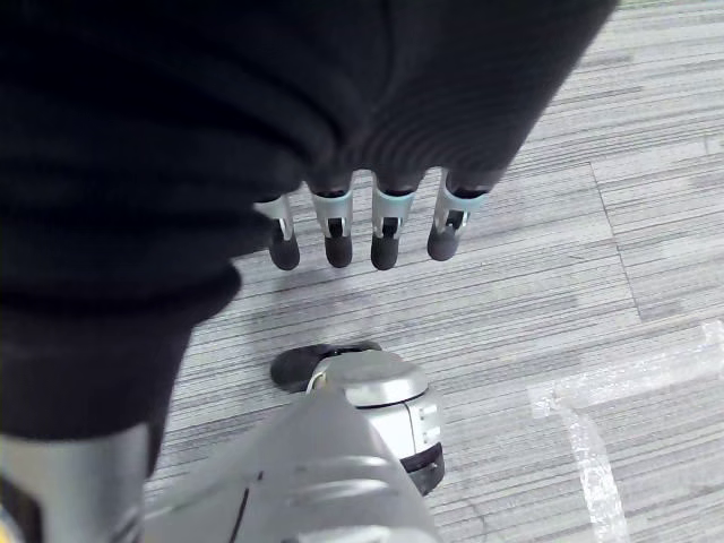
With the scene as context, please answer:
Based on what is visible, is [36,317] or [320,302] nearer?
[36,317]

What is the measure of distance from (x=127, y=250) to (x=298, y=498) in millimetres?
170

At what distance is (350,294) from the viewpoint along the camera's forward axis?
1.898 ft

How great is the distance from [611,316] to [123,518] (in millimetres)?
716

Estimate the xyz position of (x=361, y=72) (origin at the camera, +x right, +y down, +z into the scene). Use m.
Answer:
(0.003, -0.033, 0.055)

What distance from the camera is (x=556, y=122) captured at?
2.150ft

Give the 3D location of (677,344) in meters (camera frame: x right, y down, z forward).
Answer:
(0.558, 0.095, 0.599)

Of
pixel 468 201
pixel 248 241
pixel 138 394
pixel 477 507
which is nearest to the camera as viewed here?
pixel 248 241

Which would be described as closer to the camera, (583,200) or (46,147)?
(46,147)

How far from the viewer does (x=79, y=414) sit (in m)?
0.095

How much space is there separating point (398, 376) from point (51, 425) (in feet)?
0.742

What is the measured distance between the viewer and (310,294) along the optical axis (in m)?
0.579

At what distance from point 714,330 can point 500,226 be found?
0.407 meters

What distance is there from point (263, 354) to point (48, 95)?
52.4 cm

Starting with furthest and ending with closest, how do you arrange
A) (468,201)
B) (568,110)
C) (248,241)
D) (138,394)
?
(568,110), (468,201), (138,394), (248,241)

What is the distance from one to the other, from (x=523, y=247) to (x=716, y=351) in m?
0.373

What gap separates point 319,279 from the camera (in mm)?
583

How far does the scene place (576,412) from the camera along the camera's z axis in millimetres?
577

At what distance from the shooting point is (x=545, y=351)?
587mm

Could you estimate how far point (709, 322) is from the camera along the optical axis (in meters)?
0.609

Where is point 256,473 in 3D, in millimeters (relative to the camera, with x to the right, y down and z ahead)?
(-50, 106, 205)

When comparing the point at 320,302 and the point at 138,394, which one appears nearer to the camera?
the point at 138,394

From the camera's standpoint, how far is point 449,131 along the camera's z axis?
0.073m
